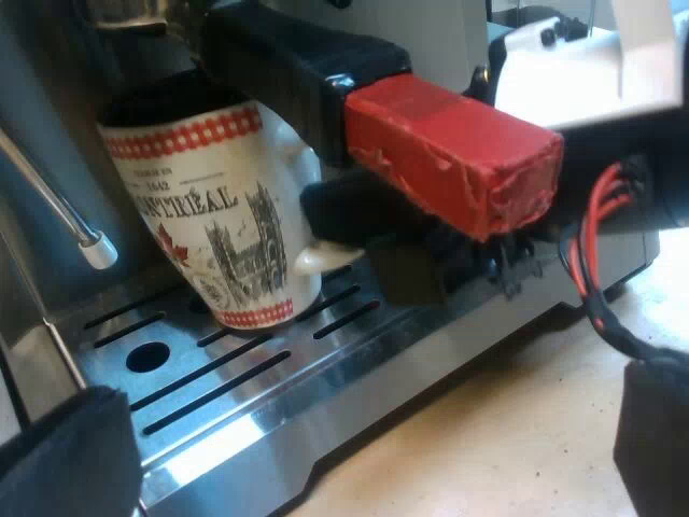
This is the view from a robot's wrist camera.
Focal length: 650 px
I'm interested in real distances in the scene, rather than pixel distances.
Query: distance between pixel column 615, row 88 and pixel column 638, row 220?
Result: 4.1 cm
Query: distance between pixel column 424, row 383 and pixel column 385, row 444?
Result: 3.4 cm
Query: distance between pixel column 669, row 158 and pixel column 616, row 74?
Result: 2.8 cm
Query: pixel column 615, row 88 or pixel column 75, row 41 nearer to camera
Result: pixel column 615, row 88
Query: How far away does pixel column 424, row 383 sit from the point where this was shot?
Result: 29.1 cm
